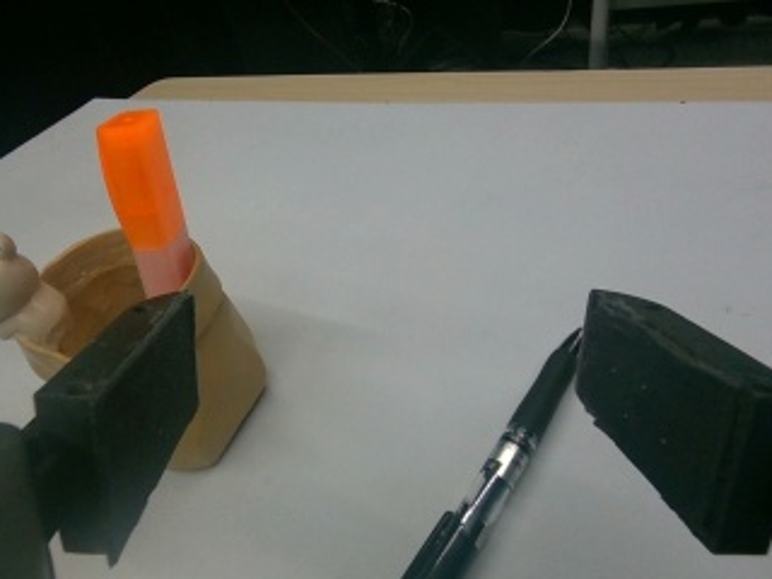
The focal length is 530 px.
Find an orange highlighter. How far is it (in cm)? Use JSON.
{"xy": [131, 141], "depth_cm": 15.6}
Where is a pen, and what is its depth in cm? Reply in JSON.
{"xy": [452, 546], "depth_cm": 15.9}
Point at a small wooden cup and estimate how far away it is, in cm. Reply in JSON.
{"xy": [92, 271], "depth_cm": 21.8}
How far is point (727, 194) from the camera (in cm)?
24.6
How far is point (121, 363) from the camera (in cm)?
7.1
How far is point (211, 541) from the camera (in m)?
0.188
